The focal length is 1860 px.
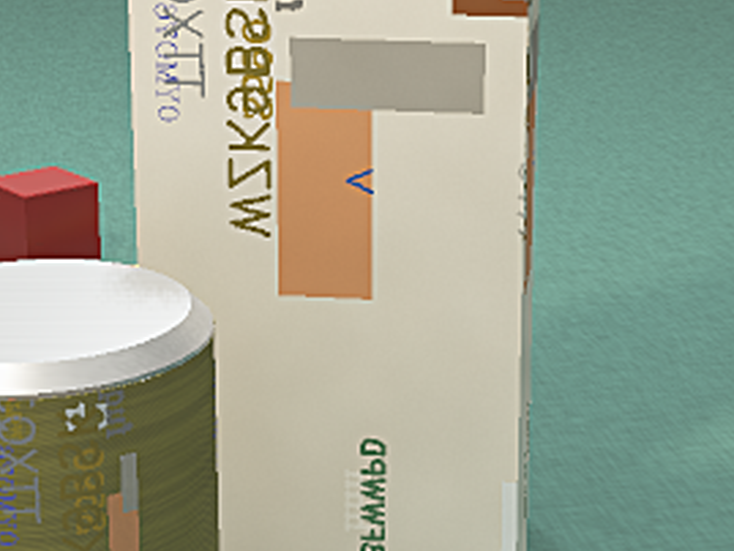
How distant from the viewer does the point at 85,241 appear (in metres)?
0.76

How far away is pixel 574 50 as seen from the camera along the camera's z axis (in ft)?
3.89

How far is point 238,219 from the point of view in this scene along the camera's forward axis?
0.41 m

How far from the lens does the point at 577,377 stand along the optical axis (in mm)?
644

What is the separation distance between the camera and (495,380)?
0.41 m

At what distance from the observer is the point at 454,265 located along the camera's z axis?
407 mm

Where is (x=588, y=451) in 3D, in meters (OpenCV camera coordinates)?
(0.069, 0.055, 0.584)

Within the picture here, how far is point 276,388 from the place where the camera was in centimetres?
42.3

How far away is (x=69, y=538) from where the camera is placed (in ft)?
1.07

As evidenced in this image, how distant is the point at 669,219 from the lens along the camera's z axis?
825mm
